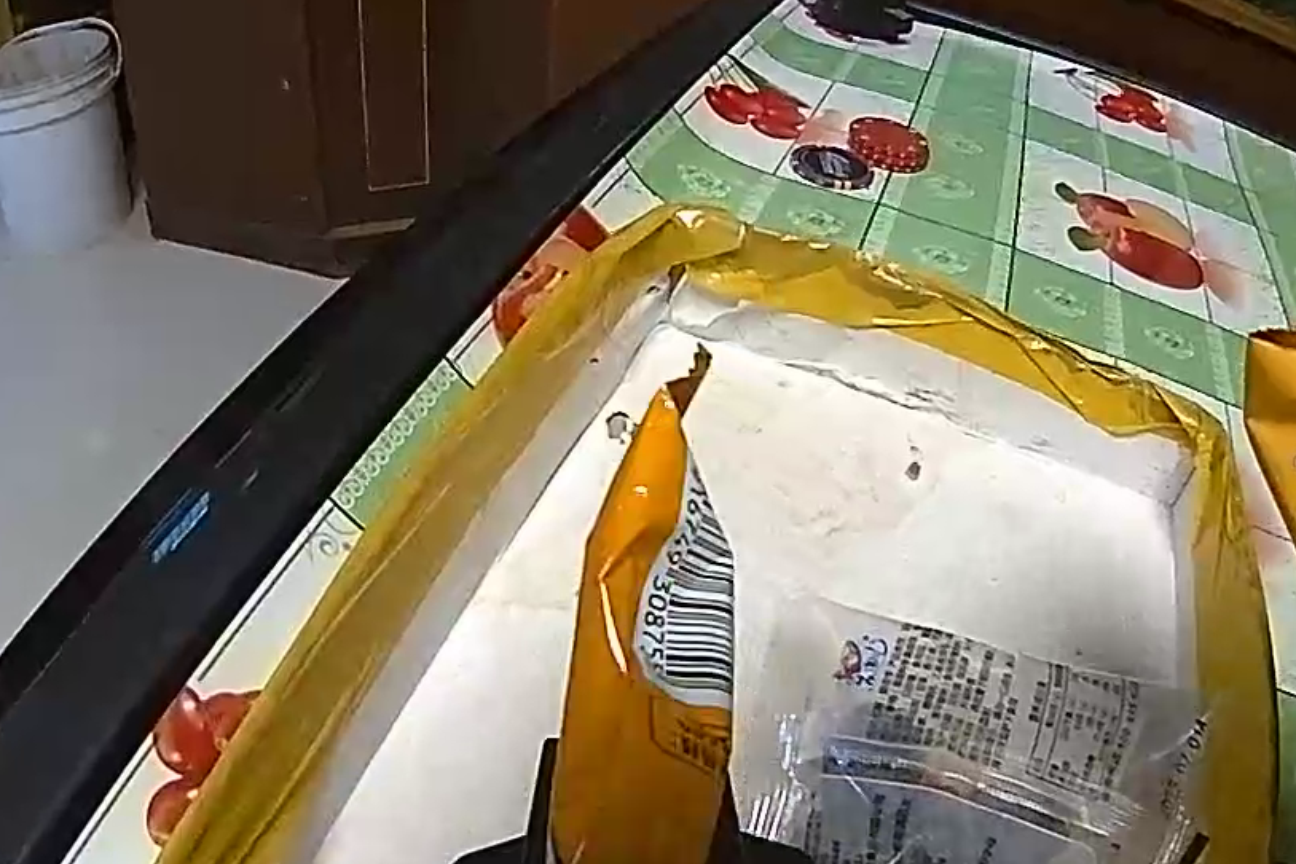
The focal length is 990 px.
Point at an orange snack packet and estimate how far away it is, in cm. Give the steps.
Position in the image: (652, 662)
Edges: (563, 722), (729, 745)
Span in pixels = √((729 − 563)² + (745 − 722)²) = 168 px
Physical span ≈ 1.5 cm
Depth = focal length × physical span / span in pixels = 990 × 1.5 / 168 = 8.8 cm
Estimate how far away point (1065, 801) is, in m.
0.16
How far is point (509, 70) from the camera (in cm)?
137.9
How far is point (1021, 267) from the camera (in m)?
0.37
